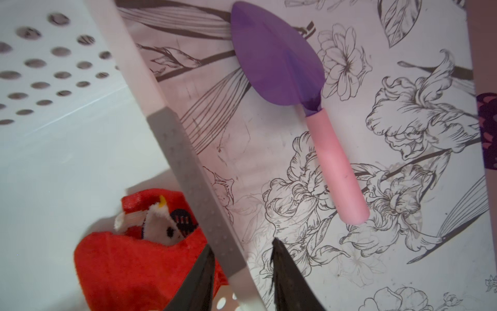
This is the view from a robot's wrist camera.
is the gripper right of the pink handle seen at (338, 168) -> no
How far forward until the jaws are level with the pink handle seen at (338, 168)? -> 2.4 inches
